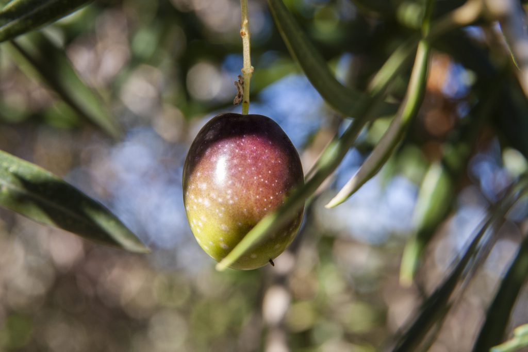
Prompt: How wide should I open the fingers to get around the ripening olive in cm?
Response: 1.7 centimetres

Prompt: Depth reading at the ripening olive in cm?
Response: 11.3 centimetres

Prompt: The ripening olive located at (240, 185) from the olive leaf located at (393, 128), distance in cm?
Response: 2.5 centimetres

